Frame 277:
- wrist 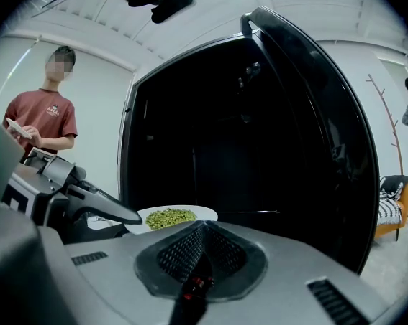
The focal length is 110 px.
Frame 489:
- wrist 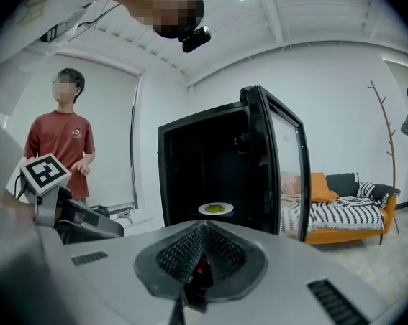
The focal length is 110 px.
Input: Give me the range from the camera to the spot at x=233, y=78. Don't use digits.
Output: Sixty-two inches
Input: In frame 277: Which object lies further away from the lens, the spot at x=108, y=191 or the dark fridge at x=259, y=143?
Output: The spot at x=108, y=191
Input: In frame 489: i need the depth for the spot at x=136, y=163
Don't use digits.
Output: Fifty inches
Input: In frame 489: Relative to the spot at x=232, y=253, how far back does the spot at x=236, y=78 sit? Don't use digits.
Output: Fifty-seven inches
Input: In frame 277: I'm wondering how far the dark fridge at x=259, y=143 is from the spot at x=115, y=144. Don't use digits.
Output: Fifty-nine inches
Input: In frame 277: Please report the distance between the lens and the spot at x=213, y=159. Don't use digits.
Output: Seventeen inches
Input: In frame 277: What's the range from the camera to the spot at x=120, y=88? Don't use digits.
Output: Forty-six inches
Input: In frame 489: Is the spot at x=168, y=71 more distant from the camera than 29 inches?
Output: Yes
